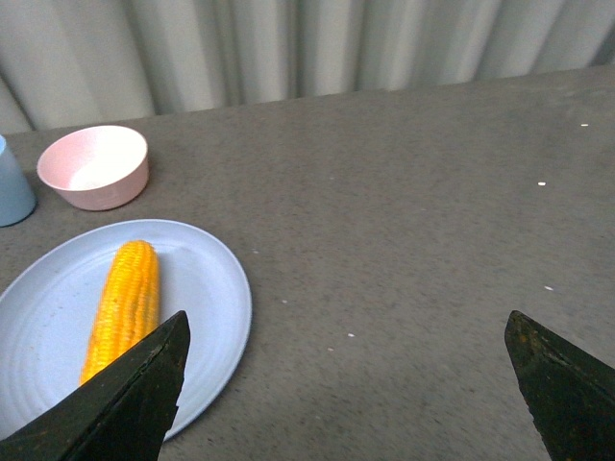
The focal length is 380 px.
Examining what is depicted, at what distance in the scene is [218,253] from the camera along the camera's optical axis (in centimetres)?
37.3

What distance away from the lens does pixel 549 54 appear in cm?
67.8

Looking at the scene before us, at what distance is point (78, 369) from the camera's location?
31.3 centimetres

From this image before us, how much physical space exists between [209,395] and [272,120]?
0.41 metres

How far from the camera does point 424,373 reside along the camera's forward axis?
12.75 inches

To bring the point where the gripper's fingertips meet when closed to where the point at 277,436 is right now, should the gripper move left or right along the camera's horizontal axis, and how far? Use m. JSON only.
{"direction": "left", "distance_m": 0.031}

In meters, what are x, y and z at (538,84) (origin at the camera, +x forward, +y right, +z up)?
(0.659, 0.401, 0.261)

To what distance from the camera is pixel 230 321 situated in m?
0.34

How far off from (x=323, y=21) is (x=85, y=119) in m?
0.38

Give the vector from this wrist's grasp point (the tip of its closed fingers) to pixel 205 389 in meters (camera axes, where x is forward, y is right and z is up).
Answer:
(0.196, -0.088, -0.098)

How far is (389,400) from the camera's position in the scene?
30.9 centimetres

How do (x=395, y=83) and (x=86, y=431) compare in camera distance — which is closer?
(x=86, y=431)

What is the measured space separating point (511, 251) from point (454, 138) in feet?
0.69

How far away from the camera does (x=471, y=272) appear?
39.5cm

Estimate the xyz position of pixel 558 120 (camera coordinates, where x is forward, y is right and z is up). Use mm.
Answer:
(587, 389, 178)

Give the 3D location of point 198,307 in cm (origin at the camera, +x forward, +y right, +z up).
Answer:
(35.2, -10.1, -6.7)

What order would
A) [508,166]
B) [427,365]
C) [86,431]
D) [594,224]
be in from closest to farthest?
[86,431], [427,365], [594,224], [508,166]

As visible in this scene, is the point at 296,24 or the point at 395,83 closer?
the point at 296,24

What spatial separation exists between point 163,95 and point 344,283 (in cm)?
41.8

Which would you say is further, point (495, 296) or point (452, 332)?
point (495, 296)

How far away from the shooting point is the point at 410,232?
42.7cm

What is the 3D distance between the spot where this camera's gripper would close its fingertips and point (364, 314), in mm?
268

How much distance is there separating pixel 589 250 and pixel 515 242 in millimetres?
80

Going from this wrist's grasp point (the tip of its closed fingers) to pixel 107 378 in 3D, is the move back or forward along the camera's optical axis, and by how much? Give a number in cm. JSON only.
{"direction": "back", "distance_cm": 2.7}

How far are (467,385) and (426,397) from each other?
3.8 cm

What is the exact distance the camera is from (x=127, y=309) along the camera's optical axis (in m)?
0.30

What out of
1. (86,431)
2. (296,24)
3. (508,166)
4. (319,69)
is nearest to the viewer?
(86,431)
